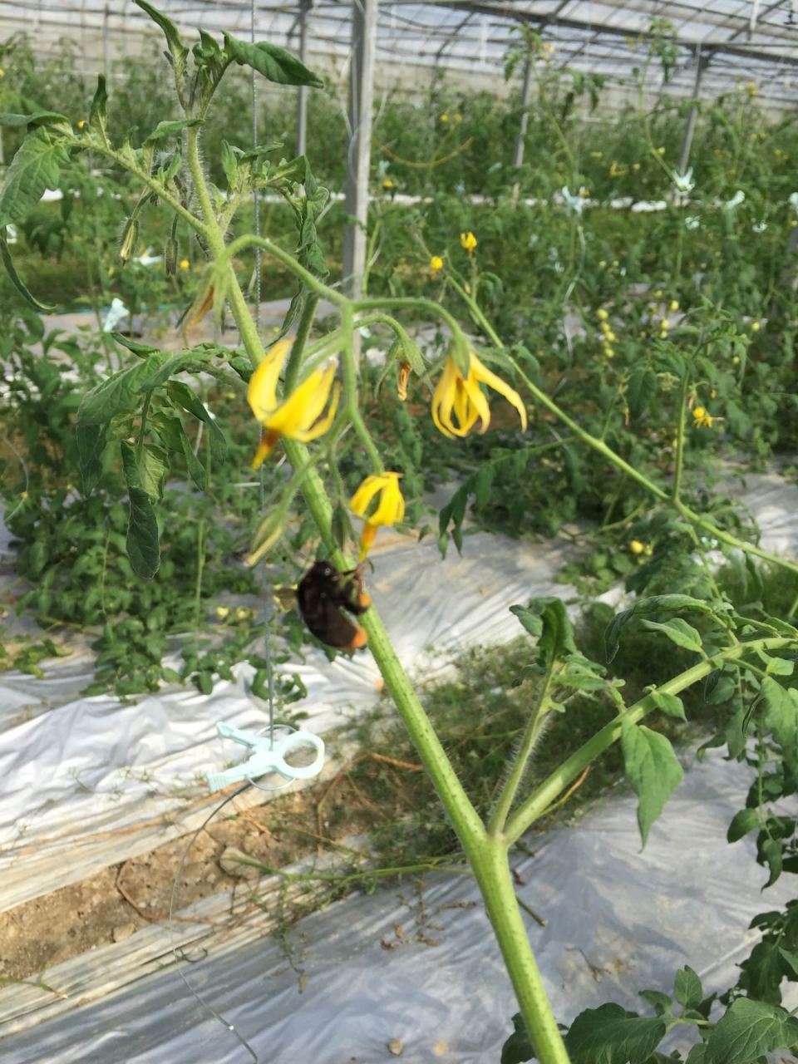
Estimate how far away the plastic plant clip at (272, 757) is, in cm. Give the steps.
Edge pixels: (206, 774), (313, 779)
True size ≈ 4.3 cm
Apparent size = √((313 − 206)² + (779 − 774)²) = 107 px
Focal length ≈ 880 px
Distance = focal length × true size / apparent size = 880 × 4.3 / 107 = 35.4 cm
